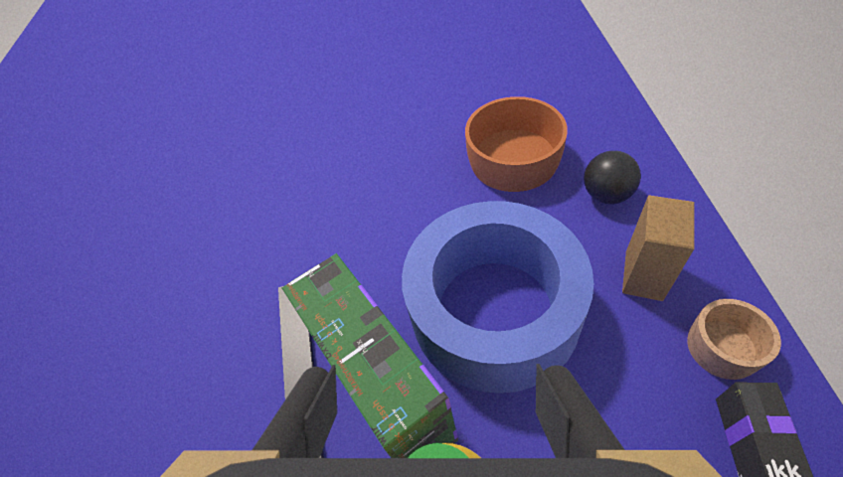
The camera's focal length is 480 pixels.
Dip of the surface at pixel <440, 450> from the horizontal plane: 0 degrees
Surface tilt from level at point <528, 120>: 84 degrees
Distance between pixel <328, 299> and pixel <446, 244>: 9.0cm
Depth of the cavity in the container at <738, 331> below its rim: 2.1cm
